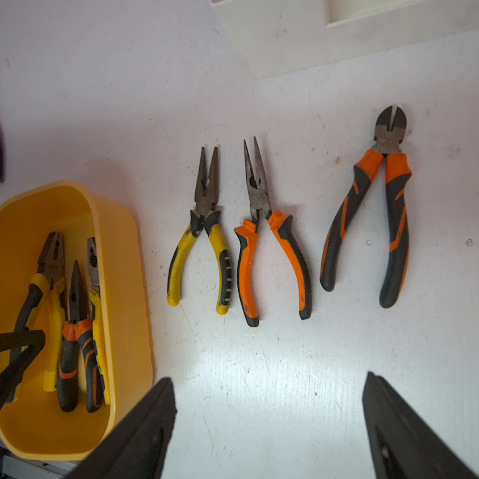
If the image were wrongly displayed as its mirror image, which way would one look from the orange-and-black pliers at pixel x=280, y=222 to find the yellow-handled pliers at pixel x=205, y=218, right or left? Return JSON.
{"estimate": "right"}

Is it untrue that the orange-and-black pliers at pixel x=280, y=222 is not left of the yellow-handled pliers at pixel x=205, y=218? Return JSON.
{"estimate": "no"}

